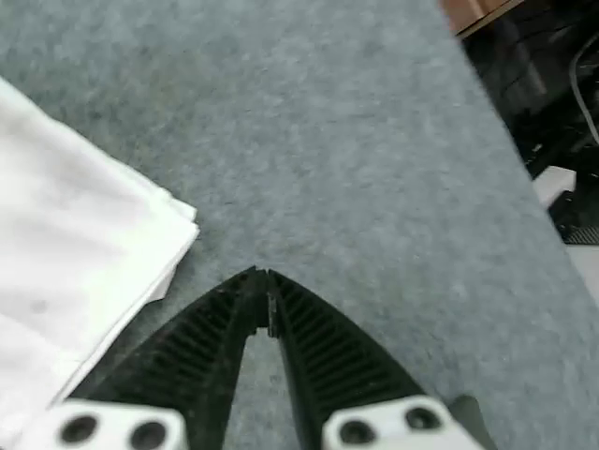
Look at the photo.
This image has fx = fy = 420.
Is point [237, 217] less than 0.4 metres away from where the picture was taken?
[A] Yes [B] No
A
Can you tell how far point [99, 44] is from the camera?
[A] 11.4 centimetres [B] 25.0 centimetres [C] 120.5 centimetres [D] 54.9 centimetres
B
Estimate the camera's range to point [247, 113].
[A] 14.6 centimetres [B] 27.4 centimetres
B
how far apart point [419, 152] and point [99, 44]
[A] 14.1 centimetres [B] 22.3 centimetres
B
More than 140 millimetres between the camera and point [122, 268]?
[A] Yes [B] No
A
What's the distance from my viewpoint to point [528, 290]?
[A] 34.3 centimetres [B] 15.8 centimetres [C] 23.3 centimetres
A
